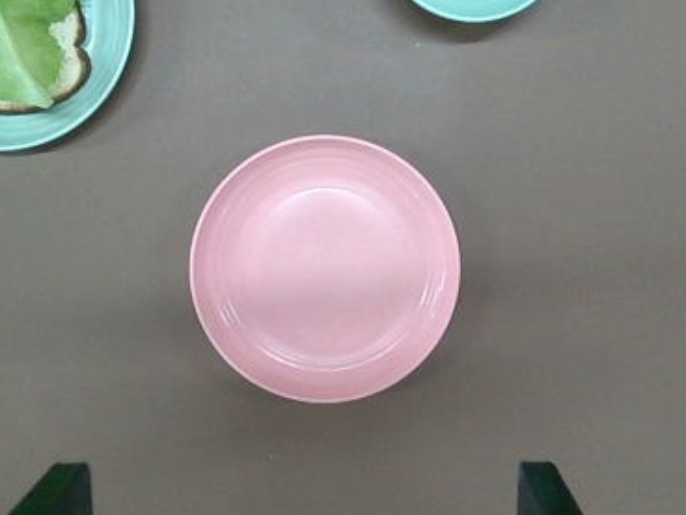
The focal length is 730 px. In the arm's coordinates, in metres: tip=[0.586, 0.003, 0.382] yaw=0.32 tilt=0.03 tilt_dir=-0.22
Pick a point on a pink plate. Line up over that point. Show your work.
Pink plate: pixel (323, 254)
Spot straight below the gripper: (327, 236)
Error right in the picture ~ -0.003 m
Error up in the picture ~ -0.014 m
Picture right, in the arm's axes = (cos(yaw), sin(yaw)) = (cos(0.32), sin(0.32)) = (0.949, 0.315)
Picture up, in the arm's axes = (-sin(yaw), cos(yaw)) = (-0.315, 0.949)
Move = error right * picture right + error up * picture up = -0.003 * (0.949, 0.315) + (-0.014) * (-0.315, 0.949) = (0.002, -0.014) m
Goal = tip + move = (0.586, 0.003) + (0.002, -0.014) = (0.588, -0.011) m
Distance to move = sqrt(0.002**2 + (-0.014)**2) = 0.014 m
Lined up before the move (within 0.02 m)? 0.014 < 0.02, so yes
